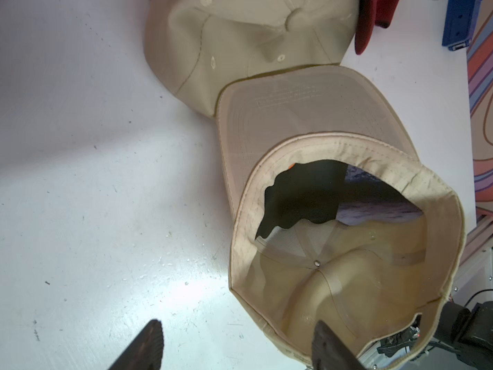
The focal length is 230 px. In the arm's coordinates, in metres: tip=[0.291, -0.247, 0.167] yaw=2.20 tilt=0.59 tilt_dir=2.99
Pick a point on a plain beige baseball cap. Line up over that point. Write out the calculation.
Plain beige baseball cap: pixel (361, 277)
Spot straight below the gripper: (168, 247)
Gap right in the picture ≈ 0.173 m
Gap up in the picture ≈ -0.029 m
Picture right, in the arm's axes = (cos(yaw), sin(yaw)) = (cos(2.20), sin(2.20)) = (-0.589, 0.808)
Picture up, in the arm's axes = (-sin(yaw), cos(yaw)) = (-0.808, -0.589)
Move = gap right · picture right + gap up · picture up = 0.173 · (-0.589, 0.808) + (-0.029) · (-0.808, -0.589) = (-0.078, 0.157) m
Target = tip + move = (0.291, -0.247) + (-0.078, 0.157) = (0.213, -0.090) m
Length of the move = √((-0.078)² + 0.157²) = 0.175 m
Lined up before moving (within 0.02 m)? 0.175 ≥ 0.02, so no
